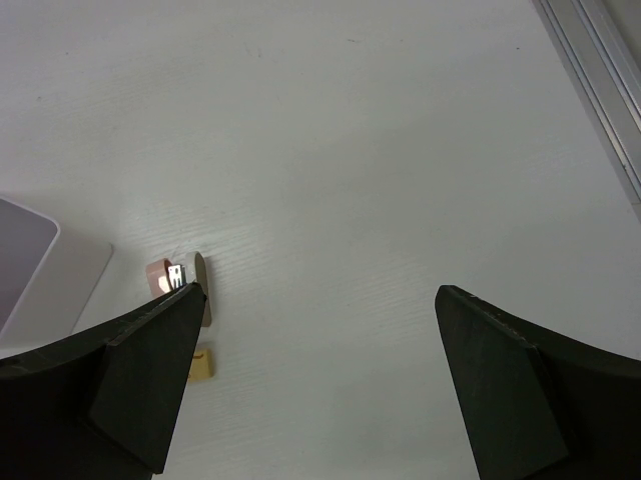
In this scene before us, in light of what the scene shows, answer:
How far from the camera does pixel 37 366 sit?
0.071m

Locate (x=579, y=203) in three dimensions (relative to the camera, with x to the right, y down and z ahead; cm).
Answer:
(21.7, -2.9, 32.2)

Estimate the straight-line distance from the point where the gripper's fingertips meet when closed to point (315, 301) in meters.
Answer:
0.167

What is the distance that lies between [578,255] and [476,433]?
10.36 inches

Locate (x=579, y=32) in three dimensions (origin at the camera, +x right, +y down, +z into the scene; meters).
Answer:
(0.252, -0.198, 0.375)

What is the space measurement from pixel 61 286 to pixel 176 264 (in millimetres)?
82

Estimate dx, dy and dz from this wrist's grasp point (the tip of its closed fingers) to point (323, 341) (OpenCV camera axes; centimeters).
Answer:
(0.5, 5.9, 15.7)

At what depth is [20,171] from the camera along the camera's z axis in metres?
0.352

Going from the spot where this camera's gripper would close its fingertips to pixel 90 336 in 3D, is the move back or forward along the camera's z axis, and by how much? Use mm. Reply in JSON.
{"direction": "back", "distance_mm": 56}

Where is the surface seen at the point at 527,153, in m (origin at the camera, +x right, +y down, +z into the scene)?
(0.180, -0.073, 0.334)

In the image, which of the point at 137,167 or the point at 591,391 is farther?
the point at 137,167

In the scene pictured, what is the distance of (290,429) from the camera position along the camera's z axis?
0.292 metres

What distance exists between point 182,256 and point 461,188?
239 mm

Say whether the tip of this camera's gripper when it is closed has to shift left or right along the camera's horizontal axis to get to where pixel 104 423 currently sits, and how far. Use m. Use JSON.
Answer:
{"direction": "left", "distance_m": 0.045}

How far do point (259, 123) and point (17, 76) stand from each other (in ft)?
0.802

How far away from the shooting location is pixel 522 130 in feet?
1.114

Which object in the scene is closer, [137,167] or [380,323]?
[380,323]

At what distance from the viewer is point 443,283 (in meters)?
0.312

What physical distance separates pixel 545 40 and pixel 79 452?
1.454 feet

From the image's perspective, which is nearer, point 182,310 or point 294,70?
point 182,310

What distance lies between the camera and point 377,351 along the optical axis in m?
0.302

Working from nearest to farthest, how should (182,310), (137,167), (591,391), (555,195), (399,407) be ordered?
(591,391), (182,310), (399,407), (555,195), (137,167)

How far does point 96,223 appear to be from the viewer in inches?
13.26

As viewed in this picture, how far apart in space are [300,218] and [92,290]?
18.1 cm

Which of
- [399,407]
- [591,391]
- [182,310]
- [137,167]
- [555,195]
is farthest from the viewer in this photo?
[137,167]

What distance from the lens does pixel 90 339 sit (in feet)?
0.298

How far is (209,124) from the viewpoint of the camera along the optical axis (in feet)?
1.161
